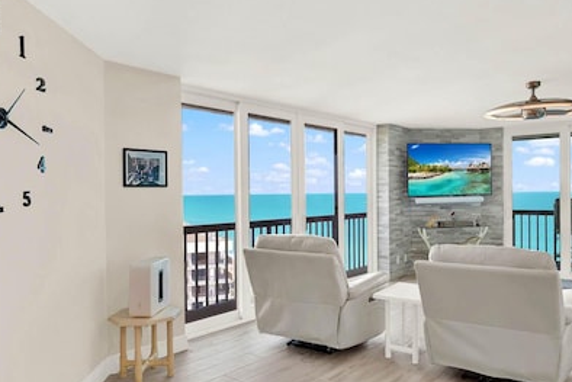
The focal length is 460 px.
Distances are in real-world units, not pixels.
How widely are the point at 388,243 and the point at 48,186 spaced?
489cm

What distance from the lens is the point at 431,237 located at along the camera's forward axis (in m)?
7.13

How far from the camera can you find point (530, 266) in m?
2.67

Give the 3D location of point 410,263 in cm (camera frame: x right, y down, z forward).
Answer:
(199, 115, 713)

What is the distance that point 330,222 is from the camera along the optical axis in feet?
20.3

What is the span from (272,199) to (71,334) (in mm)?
2684

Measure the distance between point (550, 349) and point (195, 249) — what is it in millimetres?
3346

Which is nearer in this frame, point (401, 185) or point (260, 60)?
point (260, 60)

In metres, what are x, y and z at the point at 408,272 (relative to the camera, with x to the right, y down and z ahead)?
(1.95, 1.28, 7.08)

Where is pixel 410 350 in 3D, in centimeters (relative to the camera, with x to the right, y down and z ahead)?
(99, 127, 356)

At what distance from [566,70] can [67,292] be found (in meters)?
4.11

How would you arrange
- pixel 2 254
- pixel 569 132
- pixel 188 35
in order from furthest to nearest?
pixel 569 132, pixel 188 35, pixel 2 254

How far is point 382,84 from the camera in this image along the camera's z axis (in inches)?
168

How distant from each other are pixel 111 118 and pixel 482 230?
5543mm

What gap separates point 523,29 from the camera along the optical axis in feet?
9.07

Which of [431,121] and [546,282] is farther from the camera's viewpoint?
[431,121]

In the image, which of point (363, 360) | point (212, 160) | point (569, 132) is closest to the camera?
point (363, 360)

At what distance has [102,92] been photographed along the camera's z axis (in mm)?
3631

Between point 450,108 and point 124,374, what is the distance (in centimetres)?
439

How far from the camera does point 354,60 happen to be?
3.50 metres

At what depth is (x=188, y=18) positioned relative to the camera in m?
2.73

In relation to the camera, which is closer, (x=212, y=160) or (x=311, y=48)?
(x=311, y=48)

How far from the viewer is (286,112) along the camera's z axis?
5.34 meters
